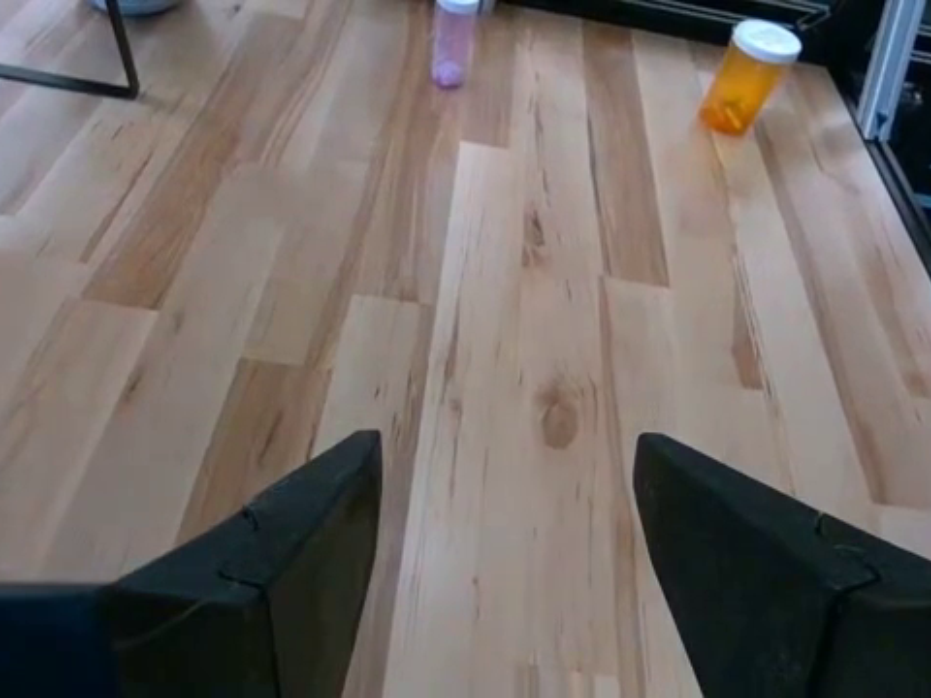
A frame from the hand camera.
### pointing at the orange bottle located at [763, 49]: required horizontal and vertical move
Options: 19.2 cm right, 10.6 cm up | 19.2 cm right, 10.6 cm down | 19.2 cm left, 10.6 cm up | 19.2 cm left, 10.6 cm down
19.2 cm right, 10.6 cm up

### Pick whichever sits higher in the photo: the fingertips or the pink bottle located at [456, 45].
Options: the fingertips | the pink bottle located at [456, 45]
the pink bottle located at [456, 45]

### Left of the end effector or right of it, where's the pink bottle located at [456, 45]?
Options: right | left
left

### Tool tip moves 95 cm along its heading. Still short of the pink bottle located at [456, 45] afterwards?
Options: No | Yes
No

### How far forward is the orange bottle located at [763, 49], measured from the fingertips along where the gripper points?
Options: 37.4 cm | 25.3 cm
37.4 cm

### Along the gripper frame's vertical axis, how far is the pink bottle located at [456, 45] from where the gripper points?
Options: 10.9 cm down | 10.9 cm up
10.9 cm up

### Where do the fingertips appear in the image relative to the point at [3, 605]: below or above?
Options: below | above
above

